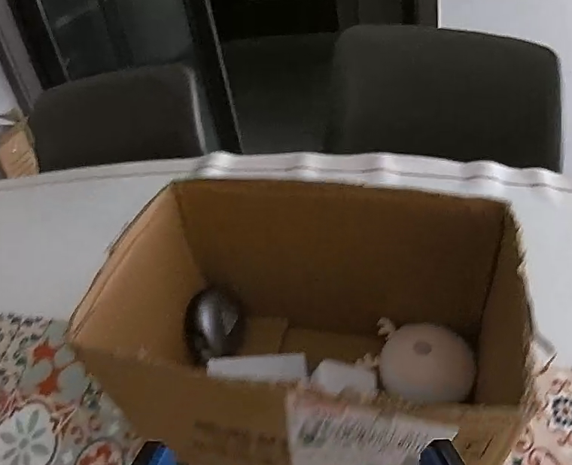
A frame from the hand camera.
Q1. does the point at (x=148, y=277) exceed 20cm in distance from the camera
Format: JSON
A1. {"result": true}

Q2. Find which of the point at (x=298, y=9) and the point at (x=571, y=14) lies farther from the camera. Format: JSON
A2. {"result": "point at (x=298, y=9)"}

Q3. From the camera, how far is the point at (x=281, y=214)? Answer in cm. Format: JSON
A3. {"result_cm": 31.6}

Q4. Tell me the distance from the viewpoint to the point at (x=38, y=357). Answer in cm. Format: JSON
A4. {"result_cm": 42.2}

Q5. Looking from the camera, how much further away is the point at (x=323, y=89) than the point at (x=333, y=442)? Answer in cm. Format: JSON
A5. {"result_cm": 229.4}

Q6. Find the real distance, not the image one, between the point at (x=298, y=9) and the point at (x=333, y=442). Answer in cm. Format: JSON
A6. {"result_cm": 333.4}

